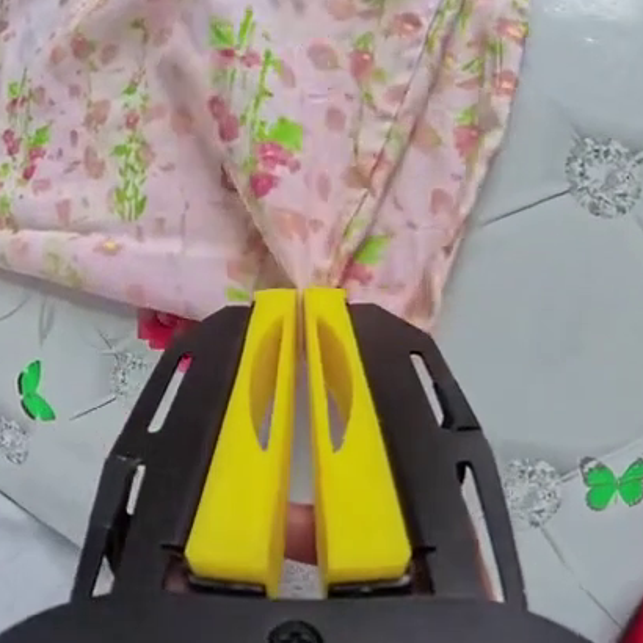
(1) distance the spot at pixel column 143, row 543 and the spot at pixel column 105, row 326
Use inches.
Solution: 6.3 inches
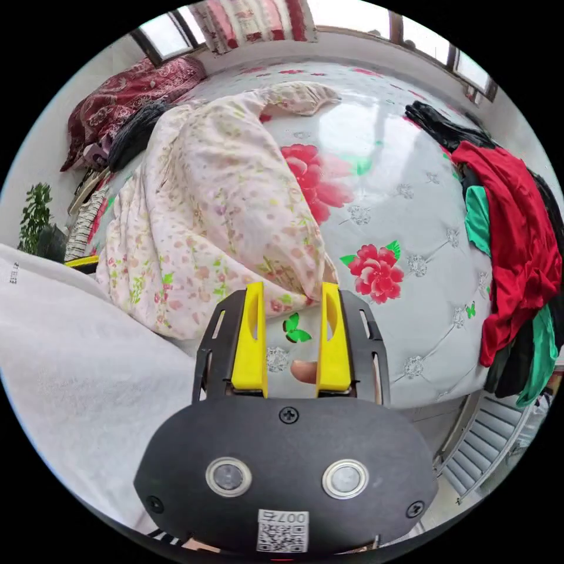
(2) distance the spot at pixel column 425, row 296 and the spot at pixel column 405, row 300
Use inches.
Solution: 1.3 inches
